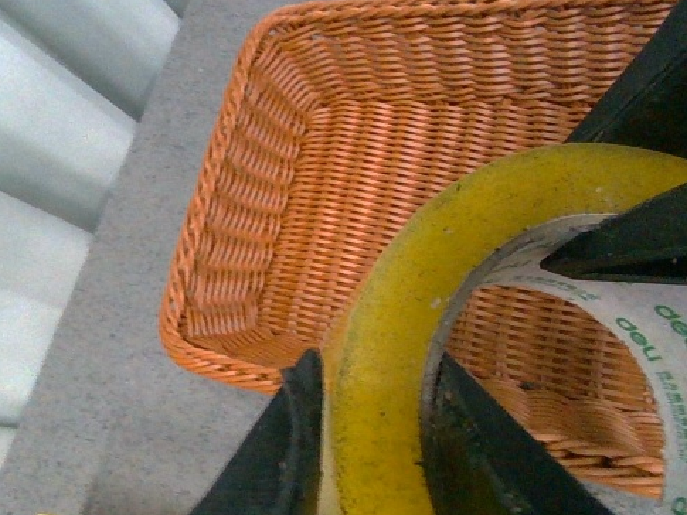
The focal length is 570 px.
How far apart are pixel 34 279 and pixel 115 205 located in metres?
0.090

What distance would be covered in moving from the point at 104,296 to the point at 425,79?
29.3 centimetres

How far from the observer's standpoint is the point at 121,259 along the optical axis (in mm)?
447

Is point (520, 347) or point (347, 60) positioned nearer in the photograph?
point (520, 347)

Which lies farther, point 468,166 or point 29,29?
point 29,29

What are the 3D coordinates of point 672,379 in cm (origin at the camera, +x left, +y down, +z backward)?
(-7.2, 2.7, -12.7)

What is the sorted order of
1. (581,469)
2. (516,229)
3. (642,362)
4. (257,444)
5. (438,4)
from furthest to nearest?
(438,4) > (581,469) > (642,362) > (516,229) > (257,444)

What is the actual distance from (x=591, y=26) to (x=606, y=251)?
26.0cm

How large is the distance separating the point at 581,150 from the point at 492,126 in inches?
10.47

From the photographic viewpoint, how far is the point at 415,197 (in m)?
0.361

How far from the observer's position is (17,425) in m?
0.429

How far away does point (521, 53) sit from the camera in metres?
0.331

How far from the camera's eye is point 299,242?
378 millimetres

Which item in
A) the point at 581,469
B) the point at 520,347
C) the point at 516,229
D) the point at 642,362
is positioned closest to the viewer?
the point at 516,229

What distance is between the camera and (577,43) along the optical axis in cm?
31.7

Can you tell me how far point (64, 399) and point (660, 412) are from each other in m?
0.413

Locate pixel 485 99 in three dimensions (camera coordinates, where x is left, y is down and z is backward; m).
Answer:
(-0.088, -0.099, -0.361)

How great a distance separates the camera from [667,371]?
0.128m

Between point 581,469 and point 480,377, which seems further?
point 480,377

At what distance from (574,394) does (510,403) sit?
0.122 ft

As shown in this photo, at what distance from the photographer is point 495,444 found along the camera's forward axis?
74 mm

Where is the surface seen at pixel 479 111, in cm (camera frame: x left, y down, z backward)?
(-8.5, -9.2, -36.1)

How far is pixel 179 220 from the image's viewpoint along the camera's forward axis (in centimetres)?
43.8
